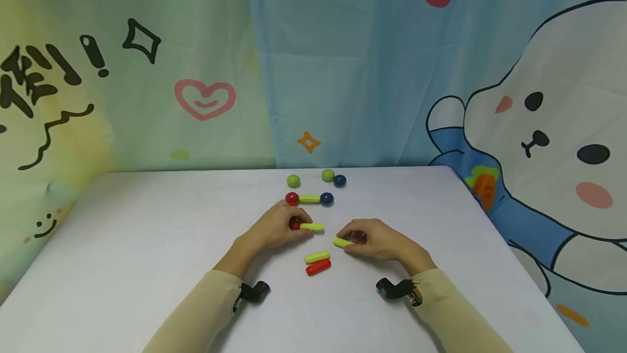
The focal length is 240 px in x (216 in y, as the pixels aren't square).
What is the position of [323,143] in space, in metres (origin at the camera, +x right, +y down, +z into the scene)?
(0.047, -0.097, 0.623)

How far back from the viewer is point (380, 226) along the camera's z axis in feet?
1.511

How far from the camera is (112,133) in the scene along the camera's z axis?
21.41 inches

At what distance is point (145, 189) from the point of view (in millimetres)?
606

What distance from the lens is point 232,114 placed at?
1.878 feet

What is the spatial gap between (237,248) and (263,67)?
0.389 meters

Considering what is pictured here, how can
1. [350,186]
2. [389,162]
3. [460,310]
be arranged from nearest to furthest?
[460,310], [350,186], [389,162]

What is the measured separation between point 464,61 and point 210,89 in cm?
51.7

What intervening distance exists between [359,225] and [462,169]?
14.97 inches

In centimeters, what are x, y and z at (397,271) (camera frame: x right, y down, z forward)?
(18.7, 21.4, 49.0)

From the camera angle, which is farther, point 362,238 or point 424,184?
point 424,184

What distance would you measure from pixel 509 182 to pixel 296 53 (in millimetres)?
556

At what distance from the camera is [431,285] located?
0.375 meters

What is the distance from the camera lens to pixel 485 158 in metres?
0.607

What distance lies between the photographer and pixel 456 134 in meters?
0.641

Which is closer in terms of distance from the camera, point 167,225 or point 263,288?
point 263,288

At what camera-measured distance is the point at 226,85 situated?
1.659 ft

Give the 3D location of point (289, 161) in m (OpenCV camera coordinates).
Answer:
(-0.044, -0.048, 0.686)

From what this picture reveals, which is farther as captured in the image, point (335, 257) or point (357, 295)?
point (335, 257)

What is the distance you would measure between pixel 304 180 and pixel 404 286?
359 millimetres

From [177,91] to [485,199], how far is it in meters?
0.806

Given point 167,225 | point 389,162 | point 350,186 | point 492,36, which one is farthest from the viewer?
point 389,162

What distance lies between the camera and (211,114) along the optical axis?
564 millimetres
